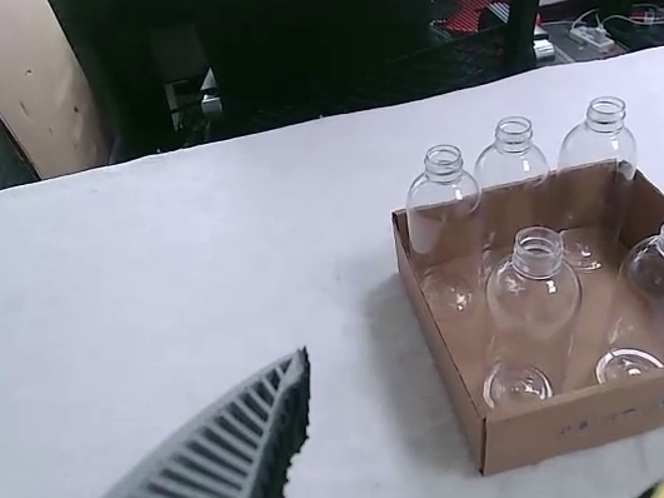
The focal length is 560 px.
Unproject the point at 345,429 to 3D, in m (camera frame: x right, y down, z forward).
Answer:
(0.007, 0.096, 0.301)

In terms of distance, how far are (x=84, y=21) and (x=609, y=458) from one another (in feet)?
5.135

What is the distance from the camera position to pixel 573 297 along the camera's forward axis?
0.771 feet

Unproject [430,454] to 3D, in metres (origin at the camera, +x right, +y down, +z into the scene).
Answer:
(0.050, 0.104, 0.285)

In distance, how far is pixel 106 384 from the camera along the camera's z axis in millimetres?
350

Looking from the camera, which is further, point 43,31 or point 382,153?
point 43,31

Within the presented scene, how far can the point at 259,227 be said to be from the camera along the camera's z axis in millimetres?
445

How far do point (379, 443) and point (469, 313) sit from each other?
0.095m

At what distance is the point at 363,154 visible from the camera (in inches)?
19.64

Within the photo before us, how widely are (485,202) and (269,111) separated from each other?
51.3 centimetres

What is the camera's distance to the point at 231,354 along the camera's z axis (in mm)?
351

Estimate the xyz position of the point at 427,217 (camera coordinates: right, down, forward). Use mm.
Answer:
(51, -17, 301)

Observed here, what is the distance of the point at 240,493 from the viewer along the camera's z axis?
0.274 ft

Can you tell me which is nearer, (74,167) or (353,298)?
(353,298)

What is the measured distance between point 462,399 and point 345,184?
0.800ft

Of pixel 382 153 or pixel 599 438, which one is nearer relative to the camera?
pixel 599 438

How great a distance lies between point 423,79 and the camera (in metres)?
0.768

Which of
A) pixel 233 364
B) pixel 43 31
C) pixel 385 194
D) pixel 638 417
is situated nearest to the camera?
pixel 638 417

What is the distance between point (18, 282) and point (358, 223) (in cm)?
26.3

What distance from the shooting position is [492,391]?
11.54 inches

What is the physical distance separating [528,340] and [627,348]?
76 millimetres

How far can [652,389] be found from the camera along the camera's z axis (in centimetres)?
24.9

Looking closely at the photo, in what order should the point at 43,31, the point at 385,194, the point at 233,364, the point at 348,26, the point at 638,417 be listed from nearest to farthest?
the point at 638,417
the point at 233,364
the point at 385,194
the point at 348,26
the point at 43,31
